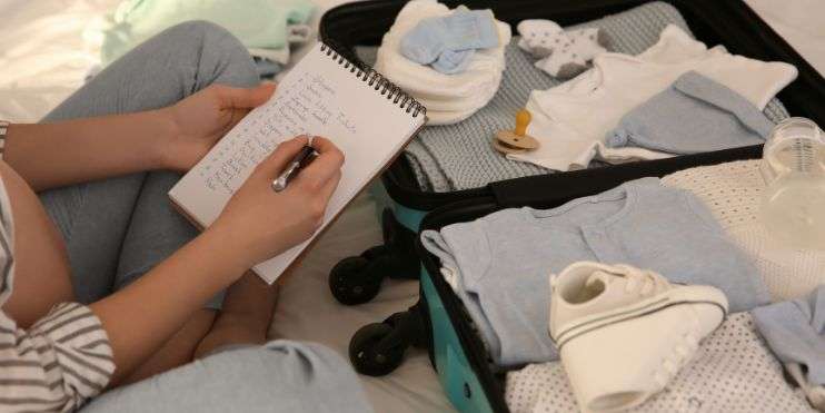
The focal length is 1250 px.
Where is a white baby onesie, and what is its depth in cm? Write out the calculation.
Location: (627, 89)
Edges: (507, 156), (789, 65)
Size in pixels = √((789 - 507)² + (156 - 65)²) = 296 px
True size ≈ 27.6 cm
Distance from the camera = focal length · true size / size in pixels = 1250 · 27.6 / 296 = 116.6 cm
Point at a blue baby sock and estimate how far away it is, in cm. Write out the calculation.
Location: (449, 36)
Edges: (401, 48), (495, 23)
Size in pixels = √((495 - 401)² + (48 - 23)²) = 97 px
True size ≈ 8.8 cm
Distance from the camera = focal length · true size / size in pixels = 1250 · 8.8 / 97 = 113.4 cm
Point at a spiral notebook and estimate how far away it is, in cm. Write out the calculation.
Location: (307, 111)
Edges: (180, 209), (398, 89)
Size in pixels = √((398 - 180)² + (209 - 89)²) = 249 px
True size ≈ 20.1 cm
Distance from the camera = focal length · true size / size in pixels = 1250 · 20.1 / 249 = 100.9 cm
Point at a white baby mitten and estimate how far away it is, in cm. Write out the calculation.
Location: (560, 47)
Edges: (520, 39), (606, 50)
Size in pixels = √((606 - 520)² + (50 - 39)²) = 87 px
True size ≈ 8.4 cm
Distance from the camera = focal length · true size / size in pixels = 1250 · 8.4 / 87 = 120.7 cm
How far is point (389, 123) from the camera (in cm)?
99.3
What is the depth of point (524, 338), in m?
0.897
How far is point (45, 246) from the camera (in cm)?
86.4
